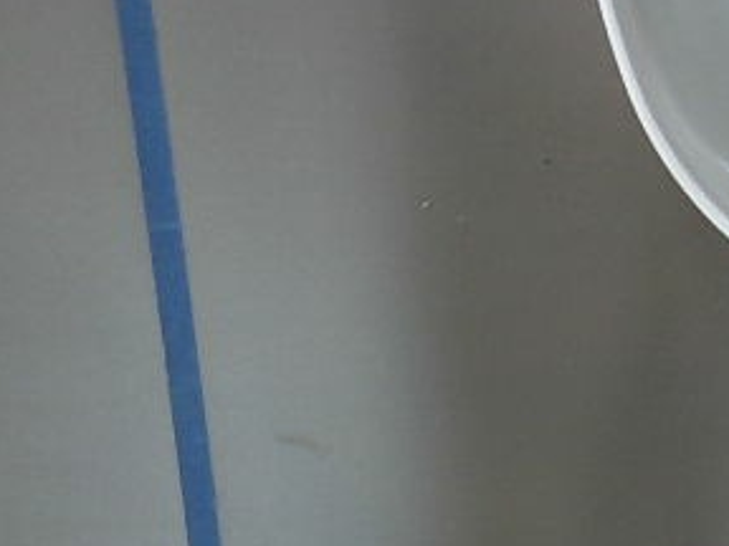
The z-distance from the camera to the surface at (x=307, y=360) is 34 cm.
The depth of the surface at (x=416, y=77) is 32 cm.
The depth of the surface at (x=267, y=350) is 34 cm.
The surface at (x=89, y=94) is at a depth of 33 cm.
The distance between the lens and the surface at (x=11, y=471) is 35 cm.
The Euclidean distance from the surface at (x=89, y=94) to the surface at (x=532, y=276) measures 13 cm.
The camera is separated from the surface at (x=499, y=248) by 32 cm.
